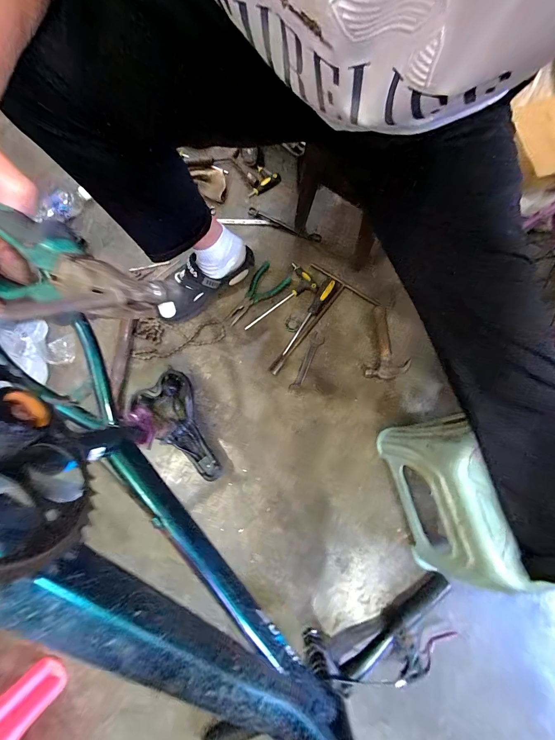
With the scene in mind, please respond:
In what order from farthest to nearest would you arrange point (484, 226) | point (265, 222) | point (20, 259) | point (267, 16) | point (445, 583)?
point (265, 222), point (445, 583), point (484, 226), point (20, 259), point (267, 16)

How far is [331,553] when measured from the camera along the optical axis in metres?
0.611

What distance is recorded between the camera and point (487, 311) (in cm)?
42.4

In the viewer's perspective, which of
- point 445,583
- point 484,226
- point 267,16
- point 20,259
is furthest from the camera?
point 445,583

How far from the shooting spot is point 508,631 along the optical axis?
58.2 cm

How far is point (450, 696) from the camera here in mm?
536

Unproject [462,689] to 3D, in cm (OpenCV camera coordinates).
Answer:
(33.7, 58.0, 54.2)

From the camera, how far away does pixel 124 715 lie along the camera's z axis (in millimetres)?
529

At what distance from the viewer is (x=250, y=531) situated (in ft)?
2.030

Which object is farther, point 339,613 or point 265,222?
point 265,222

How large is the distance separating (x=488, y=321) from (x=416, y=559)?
47.9cm

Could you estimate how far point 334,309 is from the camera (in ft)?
2.401

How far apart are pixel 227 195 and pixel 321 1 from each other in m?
0.756

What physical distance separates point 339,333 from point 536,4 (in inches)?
23.89

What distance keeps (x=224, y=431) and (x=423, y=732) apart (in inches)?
25.17

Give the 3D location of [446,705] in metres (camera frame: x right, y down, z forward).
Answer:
(0.300, 0.598, 0.531)

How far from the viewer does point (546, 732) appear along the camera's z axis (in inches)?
20.54

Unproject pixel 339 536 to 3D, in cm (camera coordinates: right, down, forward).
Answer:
(12.8, 34.4, 61.7)

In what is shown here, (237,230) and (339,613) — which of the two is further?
(237,230)

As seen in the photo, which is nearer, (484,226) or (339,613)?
(484,226)

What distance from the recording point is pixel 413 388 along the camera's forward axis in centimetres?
68.2

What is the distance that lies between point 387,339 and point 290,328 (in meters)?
0.227

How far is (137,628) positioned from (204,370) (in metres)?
0.545
